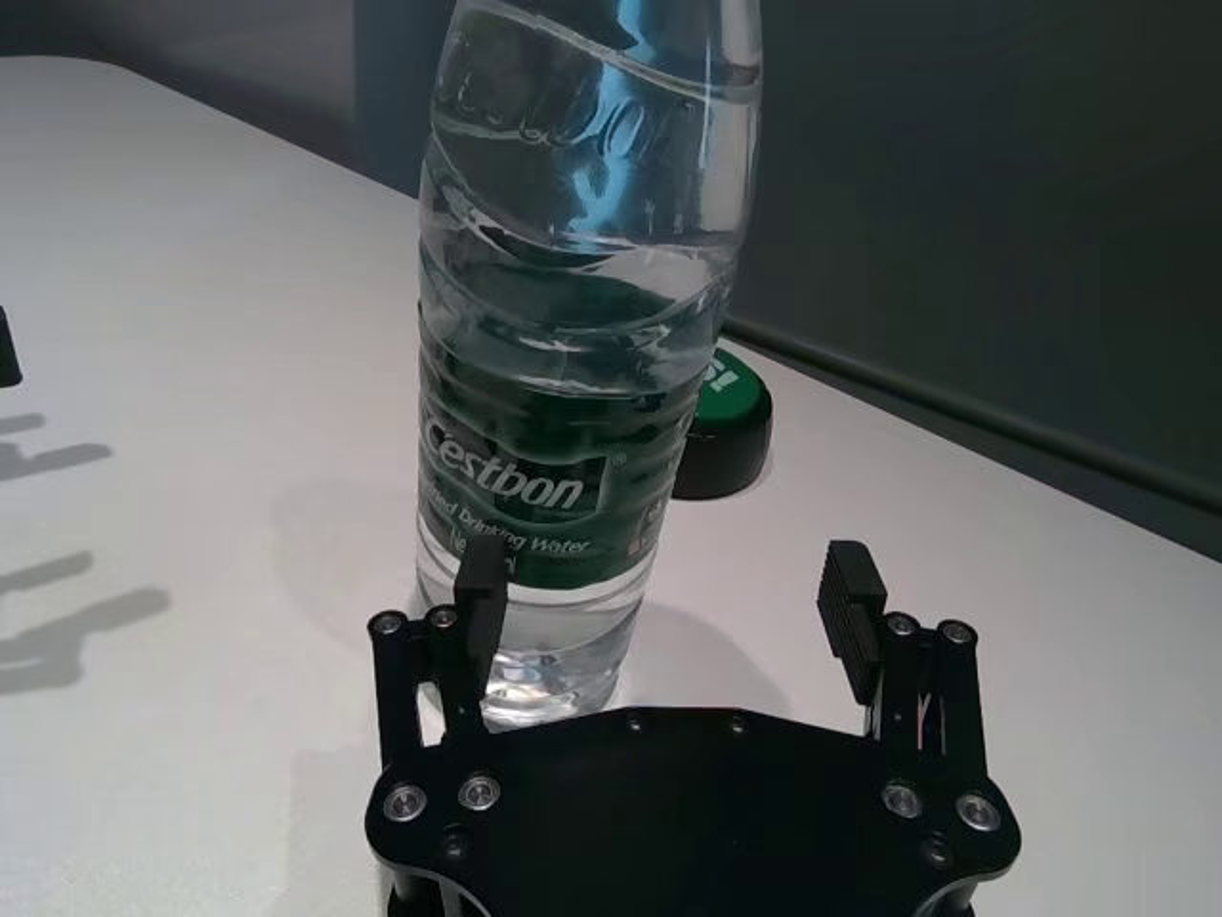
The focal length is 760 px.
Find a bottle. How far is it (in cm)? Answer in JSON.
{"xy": [575, 344], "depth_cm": 12.8}
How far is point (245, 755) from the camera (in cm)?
19.0
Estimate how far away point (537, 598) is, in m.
0.168
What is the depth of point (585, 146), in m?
0.112
